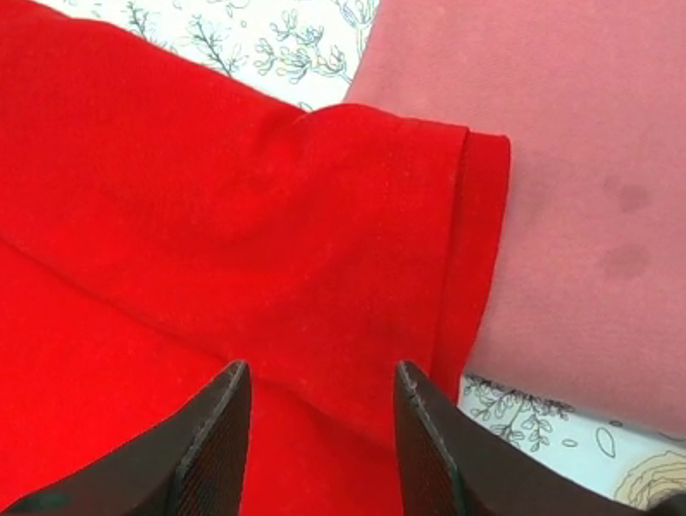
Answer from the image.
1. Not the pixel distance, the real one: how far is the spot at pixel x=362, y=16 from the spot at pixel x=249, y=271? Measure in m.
0.117 m
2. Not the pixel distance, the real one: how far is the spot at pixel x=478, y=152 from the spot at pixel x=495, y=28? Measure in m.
0.059 m
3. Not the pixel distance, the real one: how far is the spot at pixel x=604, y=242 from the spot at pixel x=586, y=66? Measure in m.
0.061 m
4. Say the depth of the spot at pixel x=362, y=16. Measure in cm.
27.2 cm
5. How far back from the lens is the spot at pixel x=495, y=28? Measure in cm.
23.4 cm
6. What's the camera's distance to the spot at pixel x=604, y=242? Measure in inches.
8.1 in
